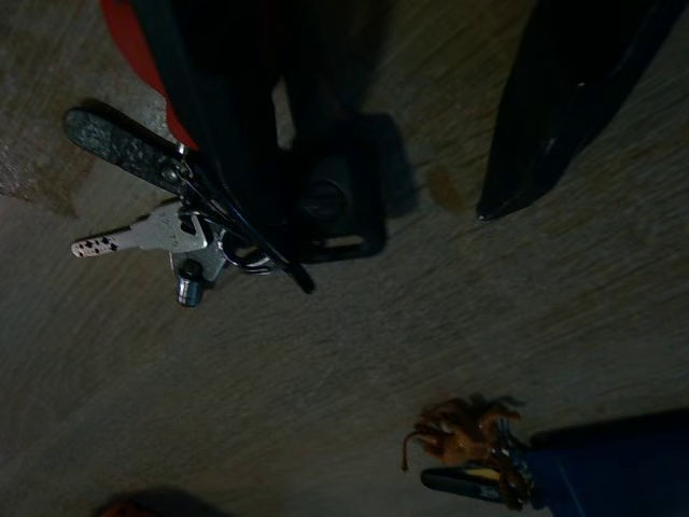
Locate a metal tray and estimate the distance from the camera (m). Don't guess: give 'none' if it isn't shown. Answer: none
Compute the depth of the surface at (x=345, y=386) in camera coordinates. Answer in m. Number only. Answer: 0.174
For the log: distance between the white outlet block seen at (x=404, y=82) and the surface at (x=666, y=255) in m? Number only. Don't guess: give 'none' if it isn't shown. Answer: none
If you measured straight from the surface at (x=622, y=235) to the surface at (x=581, y=256) with a ruler, what would you get in m? Number only. Answer: 0.012
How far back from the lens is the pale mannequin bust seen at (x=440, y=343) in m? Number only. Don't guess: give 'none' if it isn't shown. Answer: none
What depth would a depth sensor at the camera report for the black fob seen at (x=121, y=148) in m? Number only. Don't guess: give 'none' if it isn't shown. Answer: 0.117
